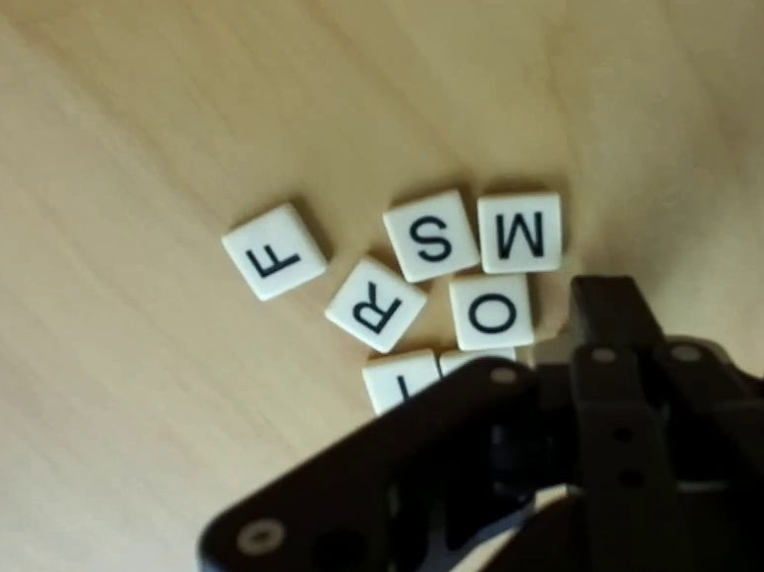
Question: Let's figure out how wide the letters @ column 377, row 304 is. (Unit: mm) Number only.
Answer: 19

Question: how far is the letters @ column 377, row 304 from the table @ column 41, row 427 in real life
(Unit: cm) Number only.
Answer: 10.1

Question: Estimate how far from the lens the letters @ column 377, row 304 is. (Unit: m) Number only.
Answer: 0.171

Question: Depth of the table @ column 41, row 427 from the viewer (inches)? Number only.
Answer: 7.6

